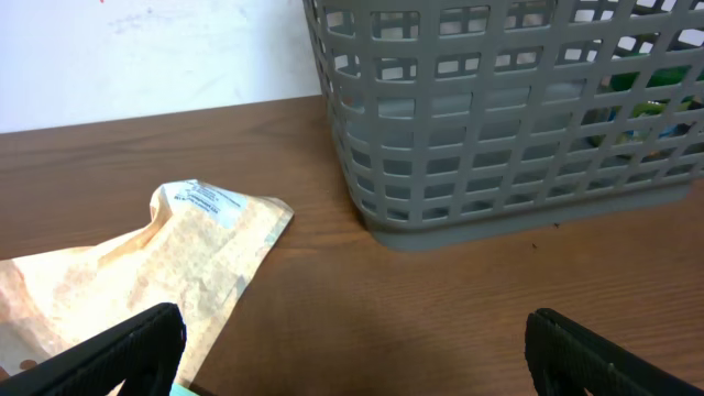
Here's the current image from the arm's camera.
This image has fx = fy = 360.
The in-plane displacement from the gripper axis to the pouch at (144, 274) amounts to 6.0 in to the left and 3.6 in down.
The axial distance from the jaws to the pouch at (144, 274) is 5.4 in.
